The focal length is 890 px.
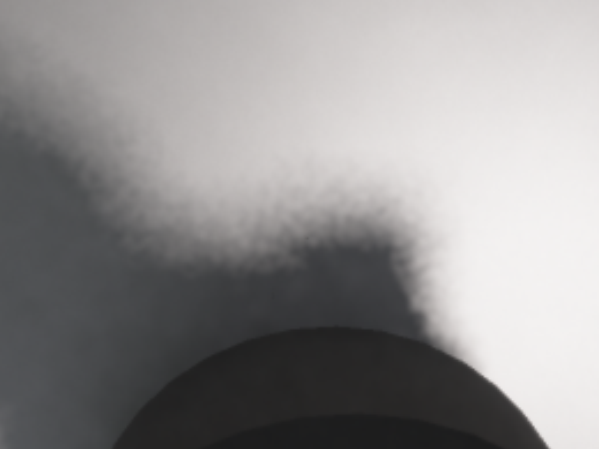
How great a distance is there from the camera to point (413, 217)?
7.62 inches

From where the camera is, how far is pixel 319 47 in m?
0.19

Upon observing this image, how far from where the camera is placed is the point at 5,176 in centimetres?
18.8

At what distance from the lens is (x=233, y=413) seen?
6.28 inches

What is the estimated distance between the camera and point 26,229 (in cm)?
19.1

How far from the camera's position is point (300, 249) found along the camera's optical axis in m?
0.19

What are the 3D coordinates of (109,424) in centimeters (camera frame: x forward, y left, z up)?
(20.0, 4.3, -4.5)

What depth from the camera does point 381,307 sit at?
0.647ft

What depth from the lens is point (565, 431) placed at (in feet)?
0.67

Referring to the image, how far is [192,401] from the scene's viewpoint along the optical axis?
17.5cm
